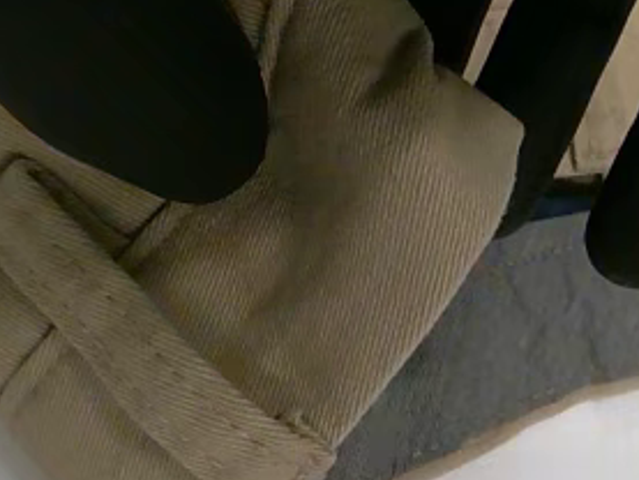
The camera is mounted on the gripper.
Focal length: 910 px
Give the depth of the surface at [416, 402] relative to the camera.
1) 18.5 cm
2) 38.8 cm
1

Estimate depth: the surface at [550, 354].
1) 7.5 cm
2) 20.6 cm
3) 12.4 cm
2

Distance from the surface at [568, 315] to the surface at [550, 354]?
1.2 cm

